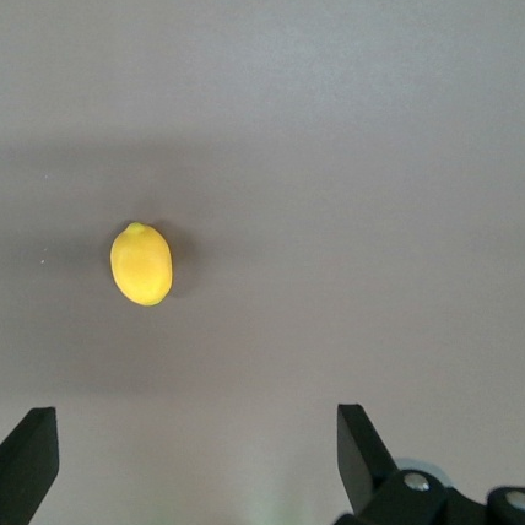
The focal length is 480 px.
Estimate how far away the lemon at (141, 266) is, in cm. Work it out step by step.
Physical size ≈ 8.5 cm
Opposite edges: (141, 223), (141, 304)
Apparent size = 304 − 223 = 81 px
Depth = focal length × physical size / apparent size = 480 × 8.5 / 81 = 50.4 cm
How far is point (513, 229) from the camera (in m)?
0.518
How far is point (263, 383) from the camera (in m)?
0.577
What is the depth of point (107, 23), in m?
0.463
